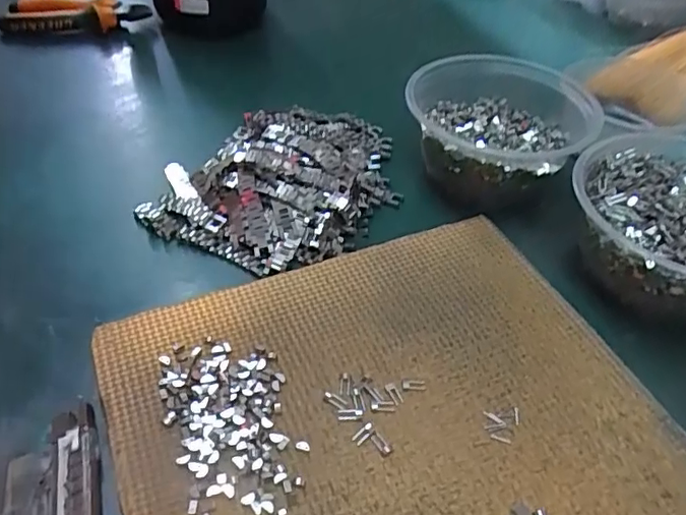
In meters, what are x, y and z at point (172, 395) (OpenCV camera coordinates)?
(-0.086, 0.069, 0.293)

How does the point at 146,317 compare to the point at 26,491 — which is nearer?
the point at 26,491

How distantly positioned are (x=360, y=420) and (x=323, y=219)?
5.63 inches

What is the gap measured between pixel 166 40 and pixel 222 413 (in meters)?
0.45

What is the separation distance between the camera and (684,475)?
0.28 metres

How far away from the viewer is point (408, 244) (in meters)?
0.38

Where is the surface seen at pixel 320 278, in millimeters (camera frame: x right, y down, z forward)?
(-14, 13, 362)

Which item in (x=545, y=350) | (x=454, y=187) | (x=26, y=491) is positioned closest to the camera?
(x=26, y=491)

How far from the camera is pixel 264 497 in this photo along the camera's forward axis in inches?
10.31

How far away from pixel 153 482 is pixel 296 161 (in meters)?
0.22

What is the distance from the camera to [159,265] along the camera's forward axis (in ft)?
1.24

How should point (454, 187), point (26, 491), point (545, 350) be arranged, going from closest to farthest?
point (26, 491), point (545, 350), point (454, 187)

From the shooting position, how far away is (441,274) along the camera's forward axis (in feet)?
1.20

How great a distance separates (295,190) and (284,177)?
0.01 meters

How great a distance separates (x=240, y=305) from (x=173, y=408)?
76 millimetres

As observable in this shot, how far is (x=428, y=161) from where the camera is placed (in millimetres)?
455

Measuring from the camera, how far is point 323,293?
0.35 m

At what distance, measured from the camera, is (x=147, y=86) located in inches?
22.37

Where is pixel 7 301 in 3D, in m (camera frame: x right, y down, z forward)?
(-0.202, 0.027, 0.349)

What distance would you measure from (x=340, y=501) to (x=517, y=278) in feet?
0.59

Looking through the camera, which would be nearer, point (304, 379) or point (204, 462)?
point (204, 462)

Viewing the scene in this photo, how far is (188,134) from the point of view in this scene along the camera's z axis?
0.59 m
